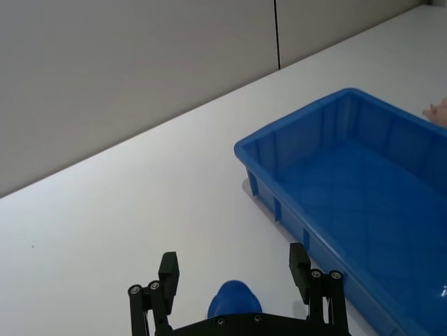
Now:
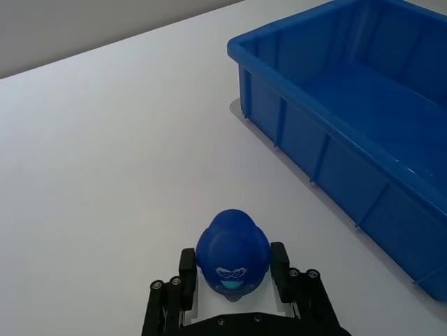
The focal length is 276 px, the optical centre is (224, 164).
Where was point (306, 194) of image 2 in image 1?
hidden
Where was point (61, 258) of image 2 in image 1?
[117, 315]
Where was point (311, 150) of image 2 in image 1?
[299, 230]
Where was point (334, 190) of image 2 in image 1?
[319, 261]
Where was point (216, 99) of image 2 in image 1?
[232, 178]
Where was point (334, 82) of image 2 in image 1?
[327, 160]
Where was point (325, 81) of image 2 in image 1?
[320, 159]
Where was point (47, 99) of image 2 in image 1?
[104, 183]
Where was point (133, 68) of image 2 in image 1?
[167, 153]
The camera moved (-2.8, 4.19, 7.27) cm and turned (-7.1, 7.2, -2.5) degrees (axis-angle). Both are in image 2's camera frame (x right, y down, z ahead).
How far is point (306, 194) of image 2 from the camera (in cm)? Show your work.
Same point in image 1: hidden, so can't triangulate
Depth by eye ≈ 21.6 cm
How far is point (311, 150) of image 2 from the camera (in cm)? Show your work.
Same point in image 1: (299, 230)
Lens distortion: small
Corrected for the turn = (299, 230) rotated by (7.1, -7.2, 2.5) degrees = (260, 196)
Parallax in x = 260 - 311 = -51 px
Pixels from centre = 260 - 224 = 36 px
Depth = (focal length * move right - pixels from centre * move ahead) / parallax = (276 * (-2.8) - 36 * 7.27) / (-51) = (-772.8 - 261.72) / (-51) = -1034.52 / (-51) = 20.3 cm
